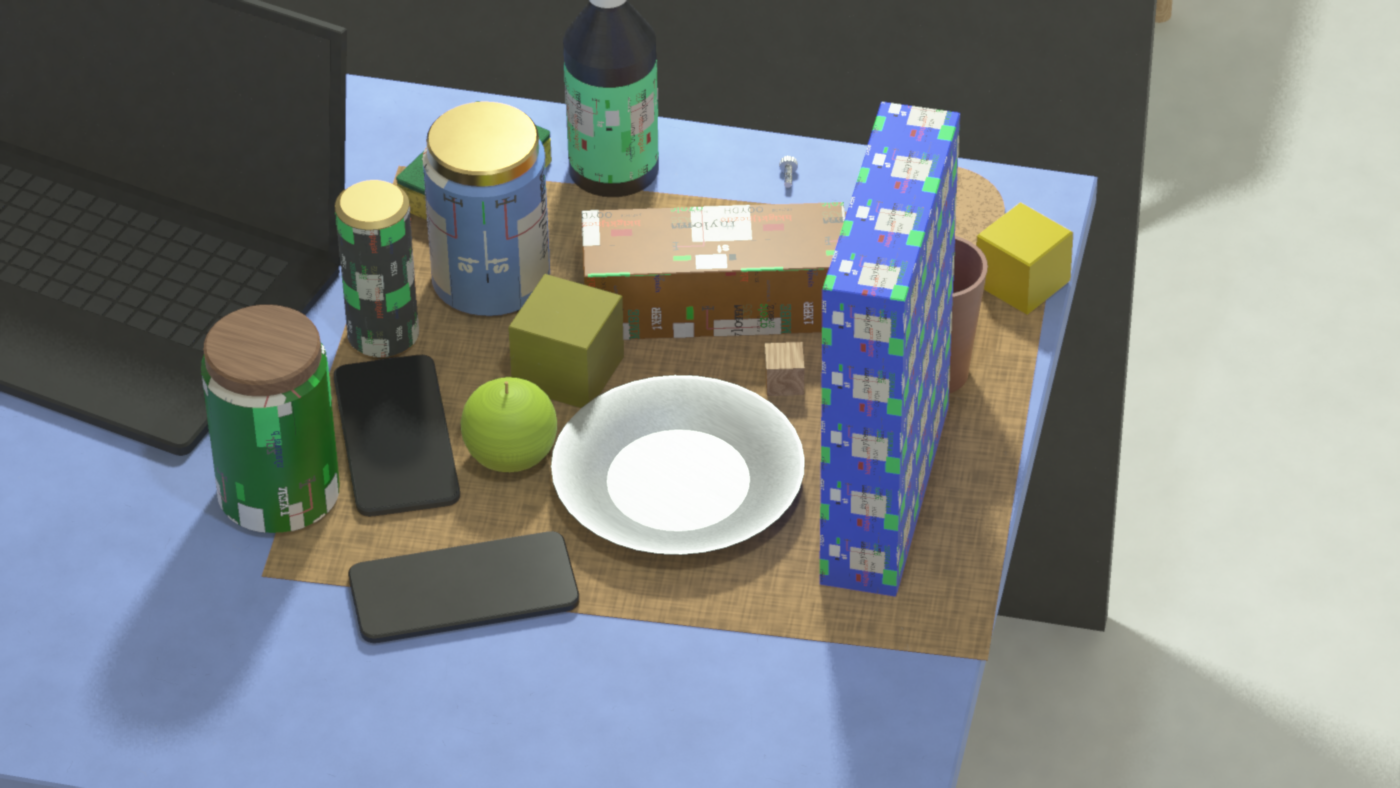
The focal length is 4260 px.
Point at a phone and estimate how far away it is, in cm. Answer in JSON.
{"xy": [396, 435], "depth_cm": 305.5}
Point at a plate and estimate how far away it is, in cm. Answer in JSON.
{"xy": [677, 464], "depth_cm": 303.7}
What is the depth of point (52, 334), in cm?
313.2
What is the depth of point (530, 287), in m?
3.147
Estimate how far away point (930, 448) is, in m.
3.012
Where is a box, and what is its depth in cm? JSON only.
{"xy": [714, 267], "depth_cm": 309.6}
